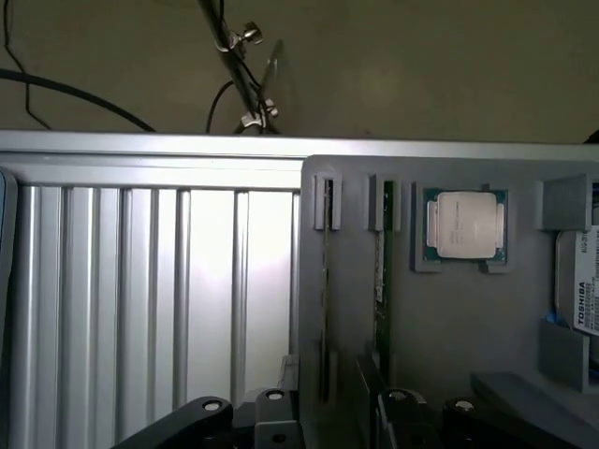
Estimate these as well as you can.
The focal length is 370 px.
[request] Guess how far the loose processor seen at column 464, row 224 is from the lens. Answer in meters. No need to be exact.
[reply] 0.23 m.
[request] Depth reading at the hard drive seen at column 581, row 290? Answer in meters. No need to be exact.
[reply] 0.22 m.
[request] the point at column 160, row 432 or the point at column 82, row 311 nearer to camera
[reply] The point at column 160, row 432.
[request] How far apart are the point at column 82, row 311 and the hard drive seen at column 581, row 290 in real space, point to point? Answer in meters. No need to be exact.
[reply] 0.32 m.
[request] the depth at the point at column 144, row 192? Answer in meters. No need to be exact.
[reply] 0.25 m.
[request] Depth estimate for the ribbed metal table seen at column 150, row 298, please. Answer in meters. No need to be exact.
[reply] 0.25 m.
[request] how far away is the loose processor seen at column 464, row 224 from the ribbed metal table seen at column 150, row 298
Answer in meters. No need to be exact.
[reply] 0.21 m.
